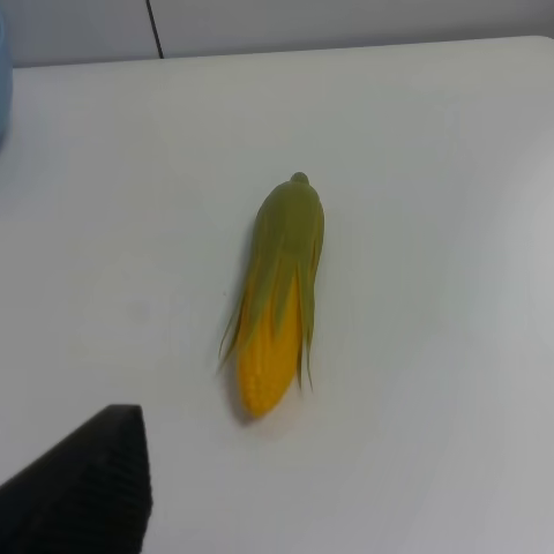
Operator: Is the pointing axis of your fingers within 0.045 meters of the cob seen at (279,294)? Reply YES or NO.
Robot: NO.
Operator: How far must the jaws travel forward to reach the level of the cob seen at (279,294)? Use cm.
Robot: 29.6 centimeters from the fingertips.
